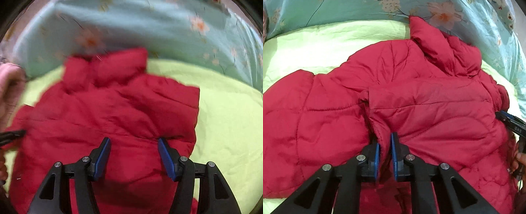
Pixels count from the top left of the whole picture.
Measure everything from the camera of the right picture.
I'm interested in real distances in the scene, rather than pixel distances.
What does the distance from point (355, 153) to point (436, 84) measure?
12.5 cm

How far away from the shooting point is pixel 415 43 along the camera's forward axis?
21.1cm

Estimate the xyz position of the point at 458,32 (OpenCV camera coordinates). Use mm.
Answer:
(204, -228, 248)

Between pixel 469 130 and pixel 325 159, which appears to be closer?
pixel 325 159

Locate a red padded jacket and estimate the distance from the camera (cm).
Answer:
[408, 100], 11.9 cm

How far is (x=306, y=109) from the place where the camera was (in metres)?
0.088

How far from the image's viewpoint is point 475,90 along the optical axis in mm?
155

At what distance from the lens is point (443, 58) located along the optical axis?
0.696 feet

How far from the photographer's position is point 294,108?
0.084 metres

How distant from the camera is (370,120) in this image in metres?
0.102

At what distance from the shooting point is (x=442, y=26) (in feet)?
0.798

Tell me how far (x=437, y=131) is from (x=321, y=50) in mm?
254

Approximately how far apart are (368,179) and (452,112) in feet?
0.399

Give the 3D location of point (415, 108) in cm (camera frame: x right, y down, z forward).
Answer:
(2.2, 0.1, 11.9)

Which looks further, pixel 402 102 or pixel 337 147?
pixel 402 102

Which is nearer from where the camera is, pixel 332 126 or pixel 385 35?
pixel 332 126

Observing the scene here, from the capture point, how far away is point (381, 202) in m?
0.082

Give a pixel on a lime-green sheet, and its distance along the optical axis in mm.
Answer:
[317,47], 176 mm

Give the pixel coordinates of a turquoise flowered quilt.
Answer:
(372, 4)

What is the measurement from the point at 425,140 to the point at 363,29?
258 millimetres
